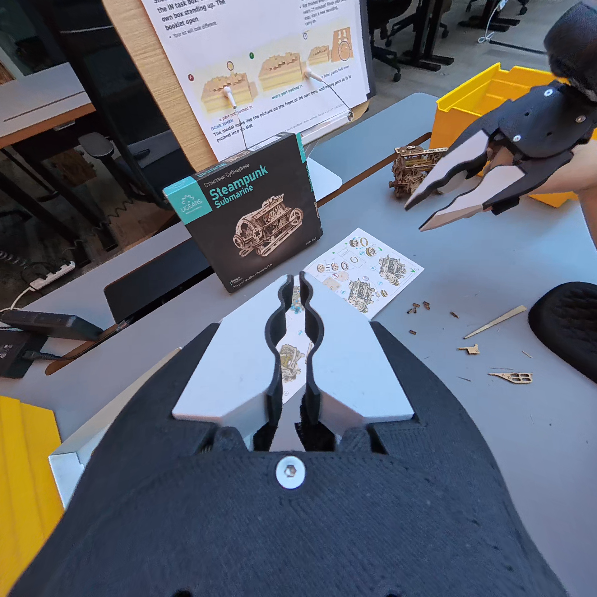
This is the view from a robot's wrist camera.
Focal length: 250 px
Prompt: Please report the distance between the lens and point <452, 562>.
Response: 4.0 centimeters.

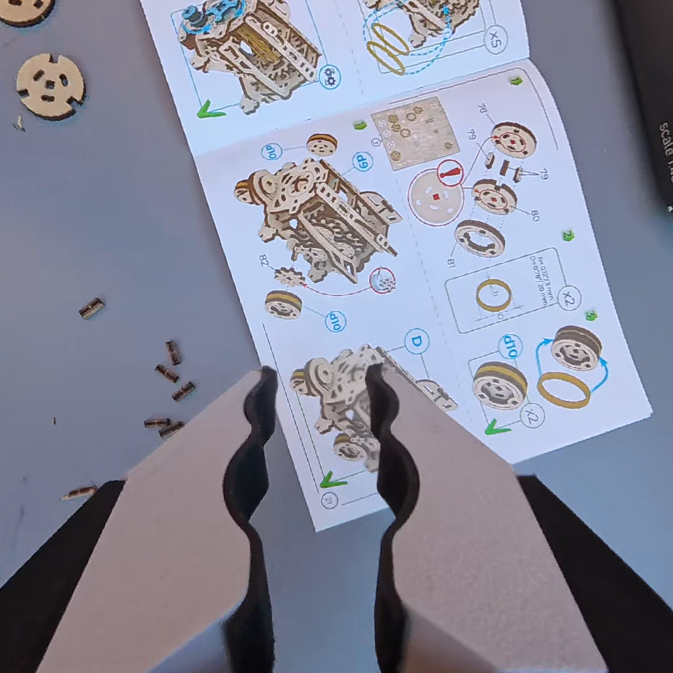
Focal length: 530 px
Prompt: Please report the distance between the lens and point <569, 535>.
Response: 7.9 centimeters.

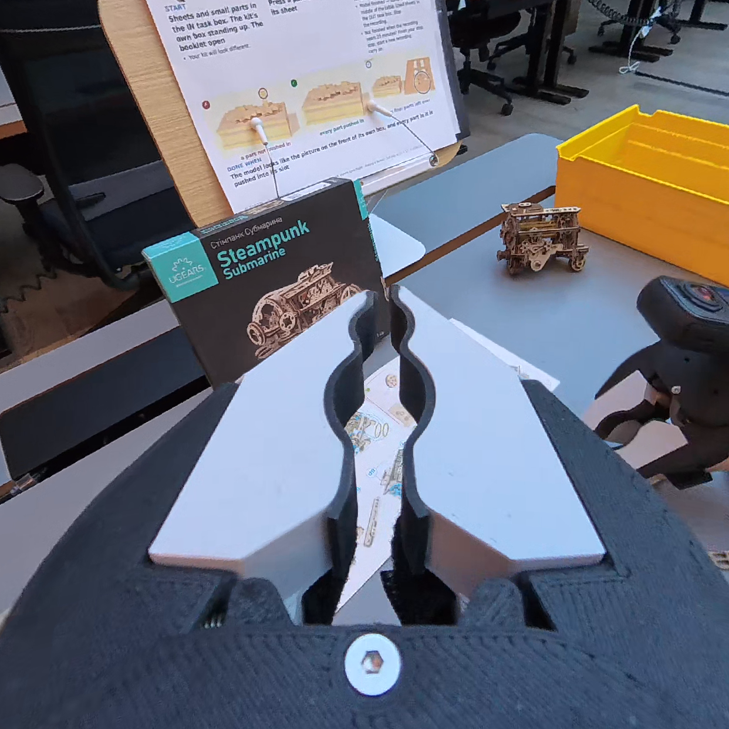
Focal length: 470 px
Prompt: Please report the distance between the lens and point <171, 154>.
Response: 40.4 centimeters.

